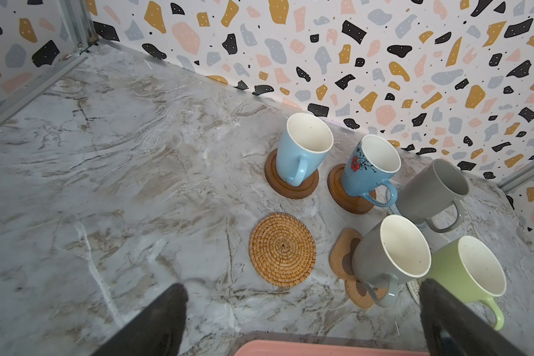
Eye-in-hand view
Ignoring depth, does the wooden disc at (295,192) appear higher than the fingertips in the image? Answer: yes
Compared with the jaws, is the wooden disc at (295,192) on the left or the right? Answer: left
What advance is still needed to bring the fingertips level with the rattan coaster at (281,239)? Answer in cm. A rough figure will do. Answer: 22 centimetres
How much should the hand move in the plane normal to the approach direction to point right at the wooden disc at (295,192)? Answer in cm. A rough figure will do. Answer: left: 1 centimetre, then down: 15 centimetres
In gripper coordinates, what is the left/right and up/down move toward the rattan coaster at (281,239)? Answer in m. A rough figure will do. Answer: left: 0.03 metres, then down: 0.18 metres
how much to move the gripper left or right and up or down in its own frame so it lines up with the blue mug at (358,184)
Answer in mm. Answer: right: 104 millimetres, then down: 145 millimetres
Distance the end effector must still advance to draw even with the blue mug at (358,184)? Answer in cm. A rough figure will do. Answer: 30 centimetres
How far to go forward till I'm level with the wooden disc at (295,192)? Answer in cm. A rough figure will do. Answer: 29 centimetres
